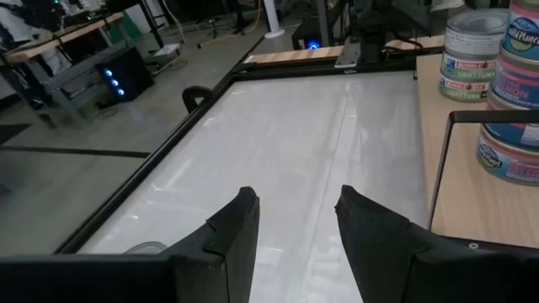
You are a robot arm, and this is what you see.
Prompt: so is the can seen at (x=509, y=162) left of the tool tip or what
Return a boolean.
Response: False

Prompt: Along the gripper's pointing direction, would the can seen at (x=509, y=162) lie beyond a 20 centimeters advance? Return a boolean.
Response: False

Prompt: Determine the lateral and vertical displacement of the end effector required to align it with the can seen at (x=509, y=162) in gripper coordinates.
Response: Right by 21.6 centimeters, down by 4.0 centimeters

